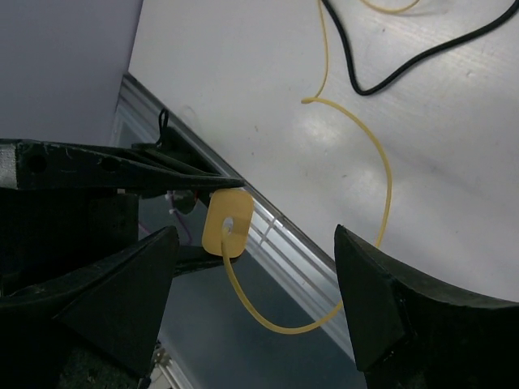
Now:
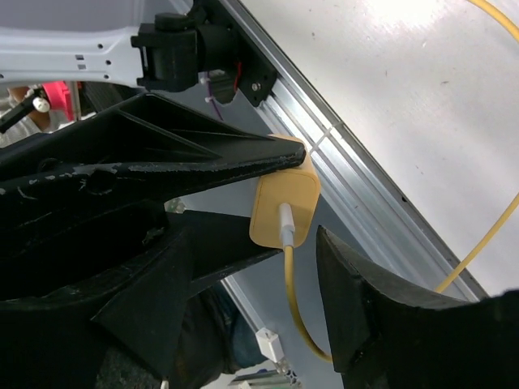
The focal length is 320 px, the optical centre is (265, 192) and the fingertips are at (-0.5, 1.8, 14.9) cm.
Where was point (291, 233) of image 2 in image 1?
[233, 242]
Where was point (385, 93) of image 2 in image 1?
[308, 188]
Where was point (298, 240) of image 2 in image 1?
[238, 248]
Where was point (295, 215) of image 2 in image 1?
[236, 225]
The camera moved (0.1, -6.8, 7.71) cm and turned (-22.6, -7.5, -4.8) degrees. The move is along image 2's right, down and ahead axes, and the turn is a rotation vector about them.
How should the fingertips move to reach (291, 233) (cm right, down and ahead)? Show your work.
Same point in image 1: (233, 242)
Lens distortion: small
Without the rotation = (233, 242) rotated by (22.6, 7.5, 4.8) degrees = (277, 113)
Disparity in y = 113 - 233 = -120 px
Pixels from centre = 113 - 192 = -79 px
Depth = (focal length * move down - pixels from centre * move ahead) / disparity = (320 * (-6.8) - (-79) * 7.71) / (-120) = (-2176 - (-609.09)) / (-120) = -1566.91 / (-120) = 13.1 cm
Right of the camera = (x - centre x) * depth / focal length = (291 - 265) * 13.1 / 320 = 1.1 cm
Down from the camera = (y - centre y) * depth / focal length = (233 - 192) * 13.1 / 320 = 1.7 cm
From the fingertips = (right, down, depth) - fingertips = (1.1, 1.7, 13.1) - (-0.5, 1.8, 14.9) = (1.6, -0.1, -1.8) cm
If I closed now, would that point be between the fingertips? maybe
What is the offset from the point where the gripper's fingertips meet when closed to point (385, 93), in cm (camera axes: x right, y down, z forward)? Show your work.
Same point in image 1: (308, 188)
Lens distortion: small
Without the rotation = (308, 188) rotated by (22.6, 7.5, 4.8) degrees = (364, 58)
Disparity in y = 58 - 93 = -35 px
Pixels from centre = 58 - 192 = -134 px
Depth = (focal length * move down - pixels from centre * move ahead) / disparity = (320 * (-6.8) - (-134) * 7.71) / (-35) = (-2176 - (-1033.14)) / (-35) = -1142.86 / (-35) = 32.7 cm
Right of the camera = (x - centre x) * depth / focal length = (385 - 265) * 32.7 / 320 = 12.3 cm
Down from the camera = (y - centre y) * depth / focal length = (93 - 192) * 32.7 / 320 = -10.1 cm
From the fingertips = (right, down, depth) - fingertips = (12.3, -10.1, 32.7) - (-0.5, 1.8, 14.9) = (12.8, -11.9, 17.8) cm
If I closed now, would that point be between the fingertips? no
